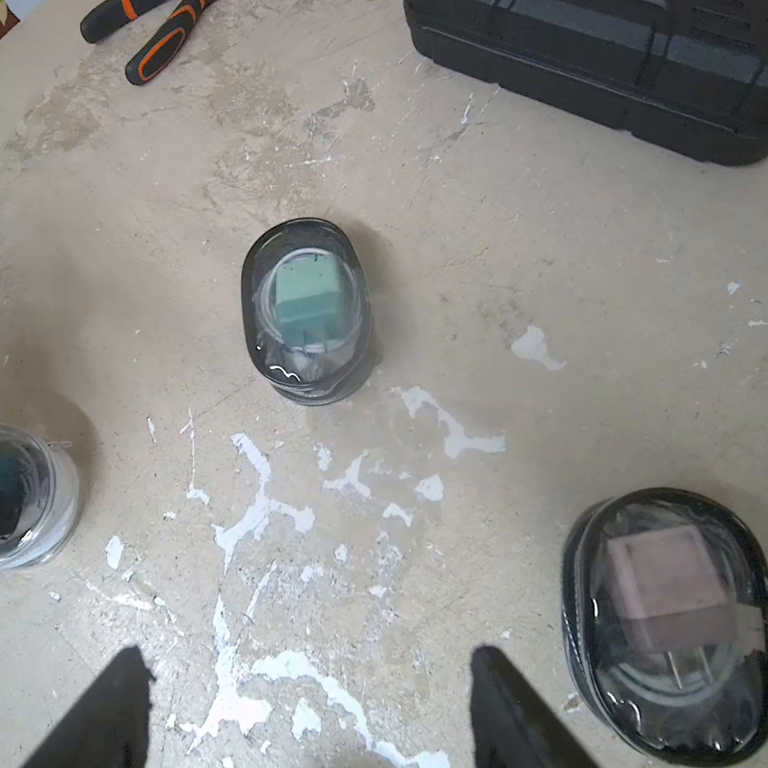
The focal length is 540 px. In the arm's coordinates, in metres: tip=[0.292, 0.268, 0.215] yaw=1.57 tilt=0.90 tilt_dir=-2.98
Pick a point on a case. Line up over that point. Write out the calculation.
Case: pixel (673, 16)
Going straight down, the gripper lands at: (387, 647)
Gap right in the image ≈ 0.174 m
Gap up in the image ≈ 0.288 m
Image right, in the arm's axes = (cos(yaw), sin(yaw)) = (cos(1.57), sin(1.57)) = (0.001, 1.000)
Image up, in the arm's axes = (-sin(yaw), cos(yaw)) = (-1.000, 0.001)
Move = gap right · image right + gap up · image up = 0.174 · (0.001, 1.000) + 0.288 · (-1.000, 0.001) = (-0.288, 0.174) m
Goal = tip + move = (0.292, 0.268) + (-0.288, 0.174) = (0.004, 0.442) m
Length of the move = √((-0.288)² + 0.174²) = 0.336 m
Lined up to begin with (within 0.02 m)? 0.336 ≥ 0.02, so no
